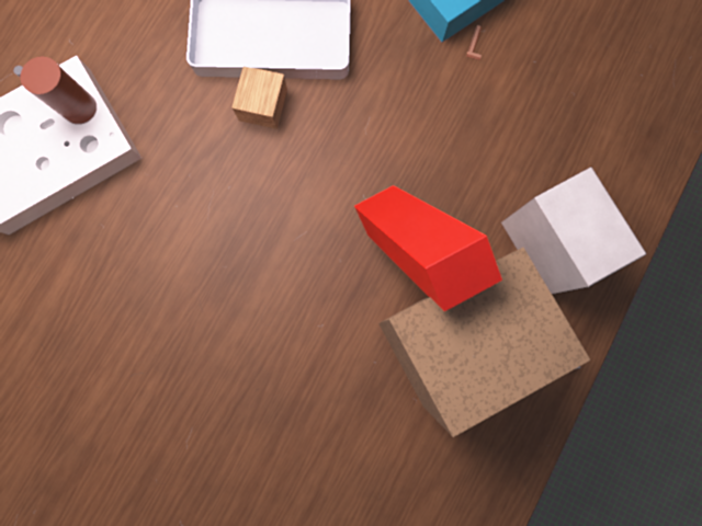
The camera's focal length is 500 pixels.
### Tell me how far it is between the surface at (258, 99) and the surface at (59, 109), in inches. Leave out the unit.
7.4

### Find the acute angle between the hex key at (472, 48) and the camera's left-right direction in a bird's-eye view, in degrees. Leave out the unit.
72

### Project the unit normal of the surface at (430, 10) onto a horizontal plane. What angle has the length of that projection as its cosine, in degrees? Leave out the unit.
1

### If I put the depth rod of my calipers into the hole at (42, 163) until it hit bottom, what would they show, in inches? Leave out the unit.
0.4

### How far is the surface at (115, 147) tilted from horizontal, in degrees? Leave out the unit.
0

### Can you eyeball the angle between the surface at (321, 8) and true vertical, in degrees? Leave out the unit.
90

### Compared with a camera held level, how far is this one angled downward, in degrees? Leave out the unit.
82

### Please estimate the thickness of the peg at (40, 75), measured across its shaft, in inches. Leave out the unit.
1.4

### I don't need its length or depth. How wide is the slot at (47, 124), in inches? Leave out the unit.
0.4

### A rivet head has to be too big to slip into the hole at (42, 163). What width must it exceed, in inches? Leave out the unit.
0.6

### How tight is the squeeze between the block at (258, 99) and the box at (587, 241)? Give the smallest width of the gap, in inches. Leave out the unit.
10.3

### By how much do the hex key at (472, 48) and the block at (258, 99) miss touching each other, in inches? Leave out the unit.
7.9

